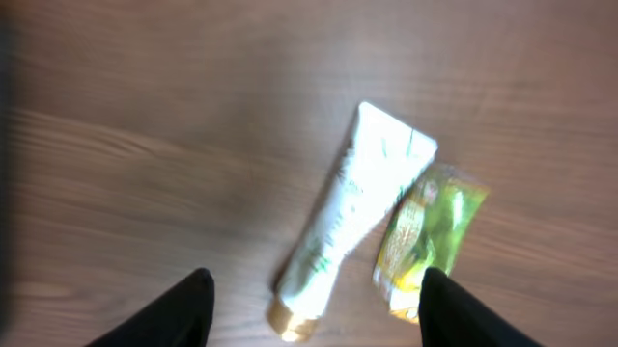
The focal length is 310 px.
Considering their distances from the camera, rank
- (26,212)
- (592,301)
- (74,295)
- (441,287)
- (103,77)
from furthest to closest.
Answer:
(592,301) → (74,295) → (26,212) → (103,77) → (441,287)

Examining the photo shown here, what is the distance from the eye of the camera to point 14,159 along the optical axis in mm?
254

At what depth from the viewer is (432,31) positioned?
251 mm

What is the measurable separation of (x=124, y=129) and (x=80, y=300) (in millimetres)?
168

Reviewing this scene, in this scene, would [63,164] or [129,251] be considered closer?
[63,164]

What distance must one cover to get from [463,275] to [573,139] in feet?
0.52

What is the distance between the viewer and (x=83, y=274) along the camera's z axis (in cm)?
28.1

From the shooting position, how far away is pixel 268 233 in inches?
11.16

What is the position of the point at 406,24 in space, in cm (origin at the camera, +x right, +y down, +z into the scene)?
(7.6, -12.0, 24.8)

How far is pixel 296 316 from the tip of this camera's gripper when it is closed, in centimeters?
20.2

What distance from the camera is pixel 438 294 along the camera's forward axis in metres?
0.08

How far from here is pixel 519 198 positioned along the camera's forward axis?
0.29m

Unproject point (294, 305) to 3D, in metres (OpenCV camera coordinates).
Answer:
(-0.014, 0.115, 0.276)

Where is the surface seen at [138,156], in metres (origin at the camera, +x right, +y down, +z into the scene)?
(-0.144, -0.015, 0.260)

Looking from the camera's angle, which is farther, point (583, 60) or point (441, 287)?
point (583, 60)

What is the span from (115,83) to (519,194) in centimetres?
36.2

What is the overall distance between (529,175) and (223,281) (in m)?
0.30

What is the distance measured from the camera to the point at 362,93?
0.850ft

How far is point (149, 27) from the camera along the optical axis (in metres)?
0.24

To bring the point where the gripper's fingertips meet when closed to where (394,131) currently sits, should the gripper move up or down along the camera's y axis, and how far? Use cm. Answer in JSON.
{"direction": "up", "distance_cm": 6.8}

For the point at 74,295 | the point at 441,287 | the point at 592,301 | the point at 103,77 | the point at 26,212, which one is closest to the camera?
the point at 441,287

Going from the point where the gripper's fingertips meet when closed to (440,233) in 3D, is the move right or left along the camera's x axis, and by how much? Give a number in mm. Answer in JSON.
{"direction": "right", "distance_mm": 100}

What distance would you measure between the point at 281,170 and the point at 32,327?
0.911ft

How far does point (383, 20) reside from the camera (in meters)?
0.25

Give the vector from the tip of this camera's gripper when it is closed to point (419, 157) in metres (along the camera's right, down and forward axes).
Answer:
(0.087, -0.047, 0.152)

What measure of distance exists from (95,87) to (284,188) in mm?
171

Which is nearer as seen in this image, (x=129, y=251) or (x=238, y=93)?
(x=238, y=93)
